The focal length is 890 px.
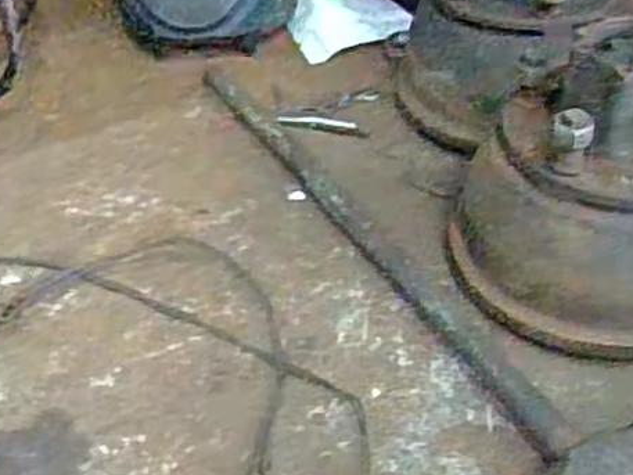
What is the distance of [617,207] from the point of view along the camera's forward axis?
810mm

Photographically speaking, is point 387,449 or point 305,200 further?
point 305,200

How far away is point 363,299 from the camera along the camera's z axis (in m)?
0.97

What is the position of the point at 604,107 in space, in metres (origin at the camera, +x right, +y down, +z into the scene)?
(0.266, -0.120, 0.819)

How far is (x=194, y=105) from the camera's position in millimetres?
1267

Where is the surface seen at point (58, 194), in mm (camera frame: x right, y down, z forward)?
(-319, -52, 1132)

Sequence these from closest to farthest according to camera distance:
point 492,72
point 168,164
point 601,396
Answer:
1. point 601,396
2. point 492,72
3. point 168,164

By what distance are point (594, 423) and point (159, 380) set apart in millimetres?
425

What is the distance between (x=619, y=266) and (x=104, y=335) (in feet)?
1.74

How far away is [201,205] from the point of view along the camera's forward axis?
1.11m

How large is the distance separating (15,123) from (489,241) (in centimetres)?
68.8

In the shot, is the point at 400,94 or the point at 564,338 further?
the point at 400,94

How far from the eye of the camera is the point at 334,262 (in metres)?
1.02

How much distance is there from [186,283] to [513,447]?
1.309 feet

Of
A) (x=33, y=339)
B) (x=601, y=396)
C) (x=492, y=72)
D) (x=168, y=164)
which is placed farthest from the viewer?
(x=168, y=164)

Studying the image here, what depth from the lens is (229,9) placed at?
1.30 meters

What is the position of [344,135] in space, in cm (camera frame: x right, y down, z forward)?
(3.7, -13.3, 117.2)

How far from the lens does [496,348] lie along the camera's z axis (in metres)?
0.88

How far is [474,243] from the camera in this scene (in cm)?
93.3

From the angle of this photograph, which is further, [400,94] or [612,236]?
[400,94]

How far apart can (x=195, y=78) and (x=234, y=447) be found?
26.07 inches

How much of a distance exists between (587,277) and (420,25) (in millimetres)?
477

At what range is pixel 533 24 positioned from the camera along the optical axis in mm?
1024
